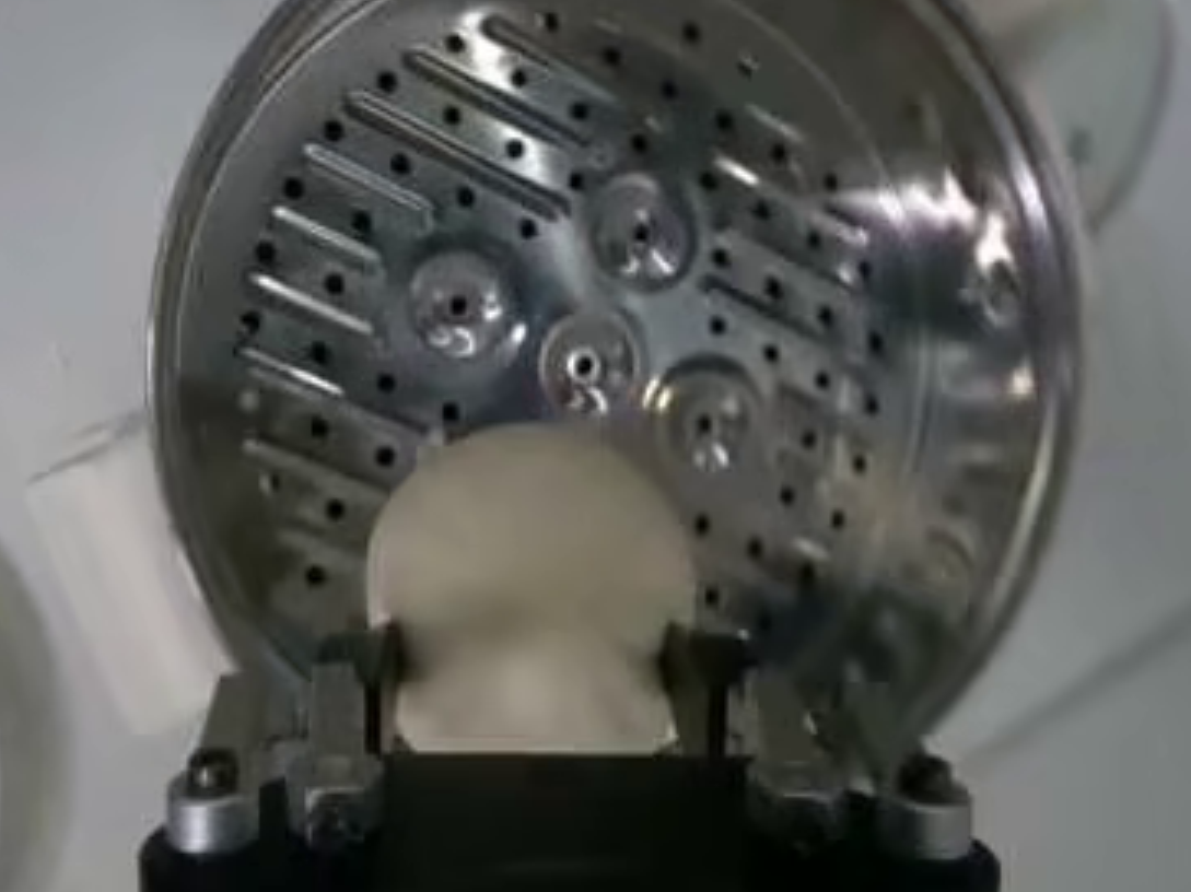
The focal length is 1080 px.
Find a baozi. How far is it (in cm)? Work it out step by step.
Pixel: (529, 578)
Opposite edges: (369, 588), (697, 588)
Size in pixels = 697 − 369 = 328 px
Actual size ≈ 7.3 cm
Distance from the camera = focal length × actual size ÷ size in pixels = 1080 × 7.3 ÷ 328 = 24.0 cm
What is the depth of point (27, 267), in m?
0.465
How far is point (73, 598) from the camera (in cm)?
29.7
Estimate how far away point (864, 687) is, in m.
0.355
